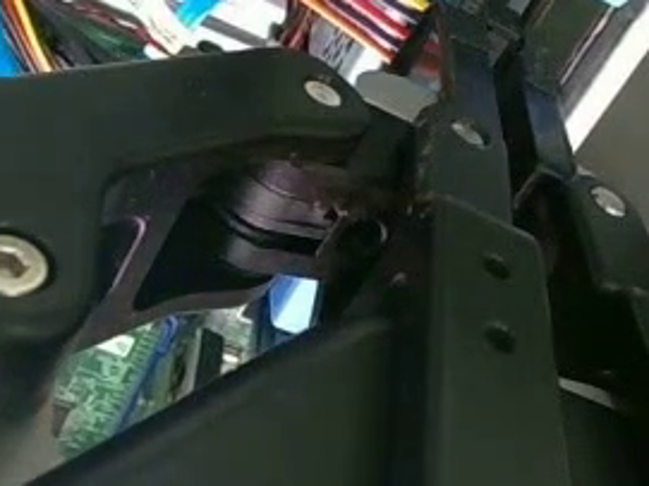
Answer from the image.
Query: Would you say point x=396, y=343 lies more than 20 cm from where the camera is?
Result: no
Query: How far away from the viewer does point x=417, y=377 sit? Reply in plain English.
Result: That's 7.7 cm.
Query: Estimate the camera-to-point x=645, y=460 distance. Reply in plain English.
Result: Around 8.6 cm.
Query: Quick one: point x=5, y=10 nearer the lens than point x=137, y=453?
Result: no
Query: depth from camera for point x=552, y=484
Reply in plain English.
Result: Point x=552, y=484 sits about 7.0 cm away.
